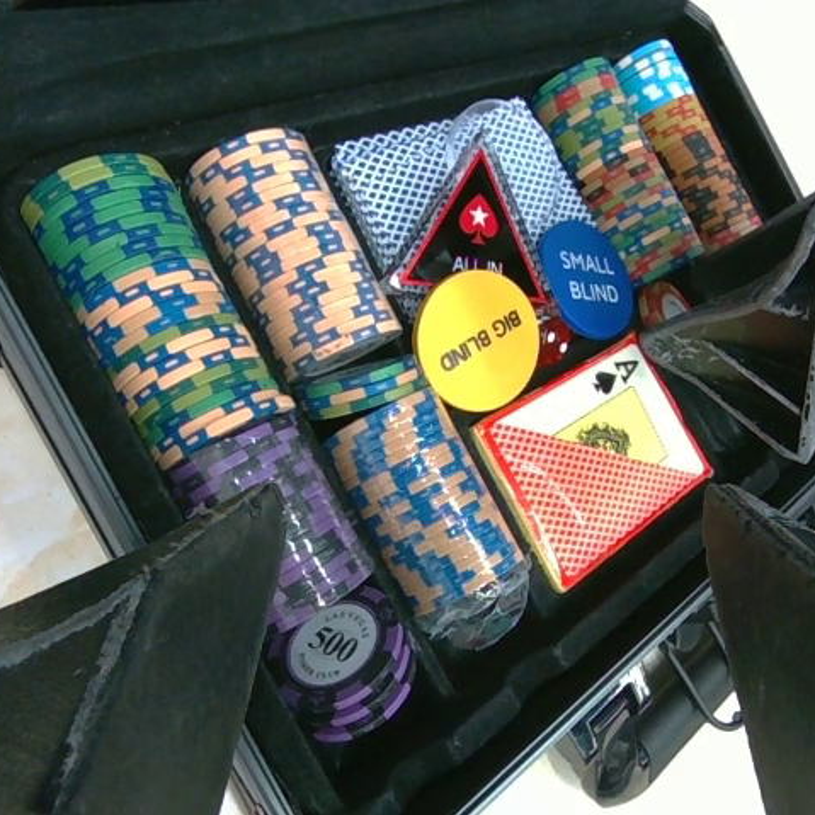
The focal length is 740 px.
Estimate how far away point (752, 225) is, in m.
0.32
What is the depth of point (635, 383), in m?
0.29
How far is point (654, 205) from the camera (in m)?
0.30
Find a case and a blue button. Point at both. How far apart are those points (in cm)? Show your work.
Case: pixel (80, 77), depth ≈ 17.8 cm
Blue button: pixel (587, 276), depth ≈ 28.5 cm
Gap across the image ≈ 14.1 cm
Depth gap = 28.5 - 17.8 = 10.7 cm
Distance = √(gap across the image² + depth gap²) = √(14.1² + 10.7²) = 17.7 cm
